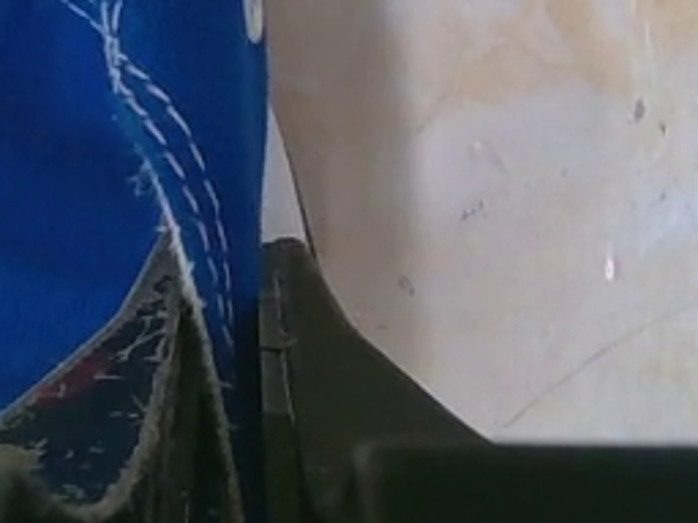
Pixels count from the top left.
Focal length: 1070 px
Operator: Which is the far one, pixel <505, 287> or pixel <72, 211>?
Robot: pixel <505, 287>
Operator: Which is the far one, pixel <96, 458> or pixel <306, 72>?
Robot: pixel <306, 72>
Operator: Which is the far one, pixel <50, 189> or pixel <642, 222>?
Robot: pixel <642, 222>
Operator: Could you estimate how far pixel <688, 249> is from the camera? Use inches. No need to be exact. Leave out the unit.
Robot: 7
